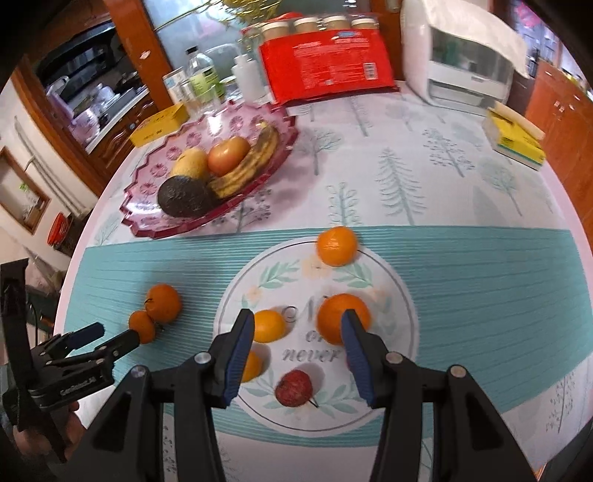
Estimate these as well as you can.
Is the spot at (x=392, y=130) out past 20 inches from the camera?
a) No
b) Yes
a

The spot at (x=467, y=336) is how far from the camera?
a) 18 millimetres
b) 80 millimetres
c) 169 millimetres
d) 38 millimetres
c

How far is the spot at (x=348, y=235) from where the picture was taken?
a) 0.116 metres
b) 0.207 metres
b

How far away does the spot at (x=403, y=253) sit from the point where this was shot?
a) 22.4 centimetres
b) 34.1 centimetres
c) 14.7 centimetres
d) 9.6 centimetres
a

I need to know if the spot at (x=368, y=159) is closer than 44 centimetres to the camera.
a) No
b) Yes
b

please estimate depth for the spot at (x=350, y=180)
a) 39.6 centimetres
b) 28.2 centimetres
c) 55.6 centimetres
b

